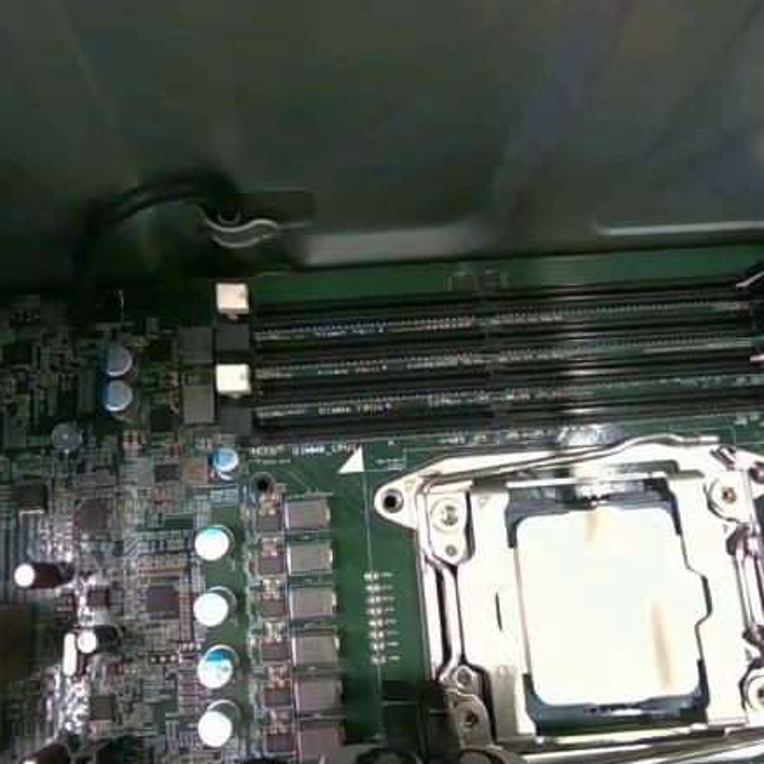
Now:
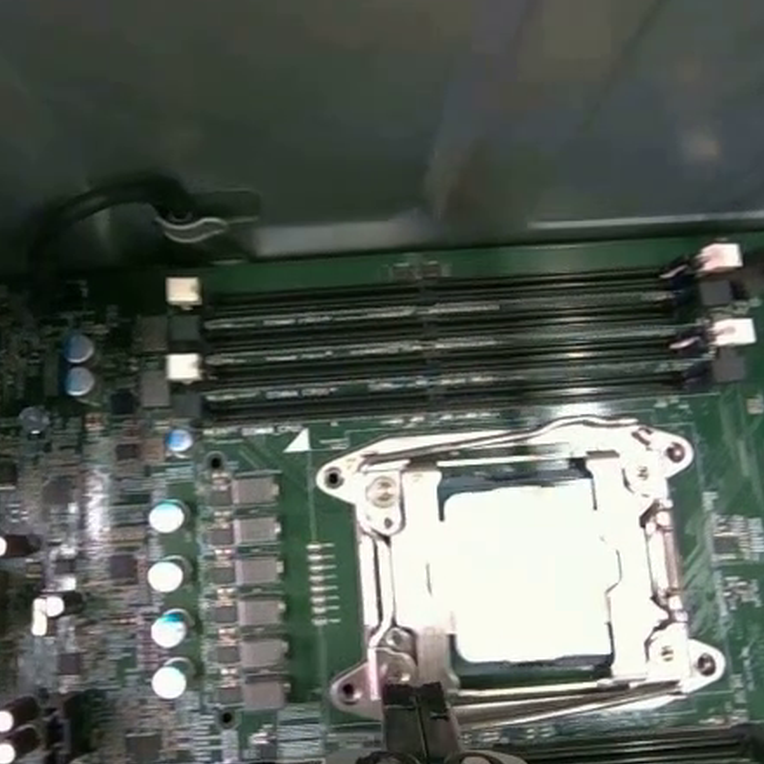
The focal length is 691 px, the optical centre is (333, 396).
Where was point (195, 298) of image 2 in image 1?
[244, 306]
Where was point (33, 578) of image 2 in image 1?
[64, 611]
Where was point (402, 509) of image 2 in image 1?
[469, 534]
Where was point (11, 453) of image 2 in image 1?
[41, 474]
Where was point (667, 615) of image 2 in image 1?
[761, 652]
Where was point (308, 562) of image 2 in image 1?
[365, 594]
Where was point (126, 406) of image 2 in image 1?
[166, 423]
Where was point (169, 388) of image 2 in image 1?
[214, 404]
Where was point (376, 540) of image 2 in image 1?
[441, 569]
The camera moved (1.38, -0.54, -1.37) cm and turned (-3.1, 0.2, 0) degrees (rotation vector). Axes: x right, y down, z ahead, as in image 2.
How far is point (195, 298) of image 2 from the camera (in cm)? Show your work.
In image 1: (244, 306)
Lens distortion: small
Corrected for the turn = (244, 306) rotated by (3.1, -0.2, 0) degrees = (241, 268)
Parallax in x = 241 - 195 = 46 px
Pixels from centre = 241 - 333 = -92 px
Depth = (focal length × move right - pixels from centre × move ahead) / parallax = (691 × 1.38 - (-92) × (-1.37)) / 46 = (953.58 - 126.04) / 46 = 827.54 / 46 = 18.0 cm
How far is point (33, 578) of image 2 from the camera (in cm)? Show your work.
In image 1: (64, 611)
Lens distortion: small
Corrected for the turn = (64, 611) rotated by (3.1, -0.2, 0) degrees = (65, 571)
Parallax in x = 65 - 33 = 32 px
Pixels from centre = 65 - 333 = -268 px
Depth = (focal length × move right - pixels from centre × move ahead) / parallax = (691 × 1.38 - (-268) × (-1.37)) / 32 = (953.58 - 367.16) / 32 = 586.42 / 32 = 18.3 cm
